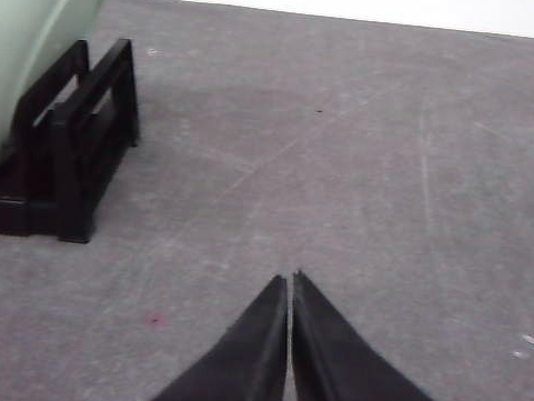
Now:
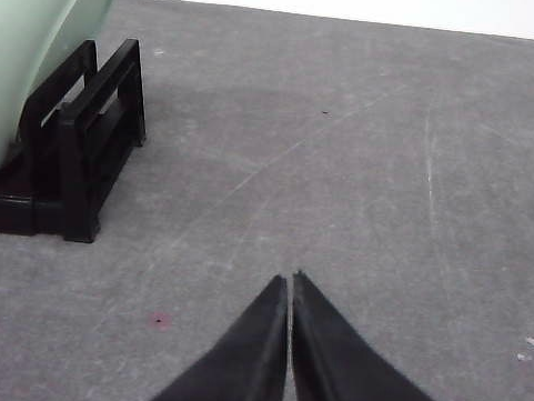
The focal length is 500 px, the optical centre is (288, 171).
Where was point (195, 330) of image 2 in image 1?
[192, 330]
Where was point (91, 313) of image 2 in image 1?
[87, 315]
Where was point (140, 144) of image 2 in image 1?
[134, 144]
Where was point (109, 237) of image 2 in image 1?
[104, 237]
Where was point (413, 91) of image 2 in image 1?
[408, 89]
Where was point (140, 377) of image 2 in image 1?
[137, 378]
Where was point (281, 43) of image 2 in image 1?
[275, 42]
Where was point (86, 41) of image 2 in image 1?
[77, 41]
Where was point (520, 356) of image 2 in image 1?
[517, 353]
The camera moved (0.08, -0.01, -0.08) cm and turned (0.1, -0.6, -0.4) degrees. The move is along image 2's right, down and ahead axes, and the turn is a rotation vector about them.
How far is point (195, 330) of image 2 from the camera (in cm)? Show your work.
Match in image 1: (192, 330)
Lens distortion: small
Corrected for the turn = (192, 330) rotated by (-0.1, 0.6, 0.4) degrees = (196, 330)
Parallax in x = 196 - 195 = 1 px, too small to triangulate
Depth by eye: about 24.6 cm
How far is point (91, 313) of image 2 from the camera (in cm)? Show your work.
Match in image 1: (87, 315)
Lens distortion: small
Corrected for the turn = (87, 315) rotated by (-0.1, 0.6, 0.4) degrees = (92, 314)
Parallax in x = 92 - 91 = 1 px, too small to triangulate
Depth by eye: about 24.8 cm
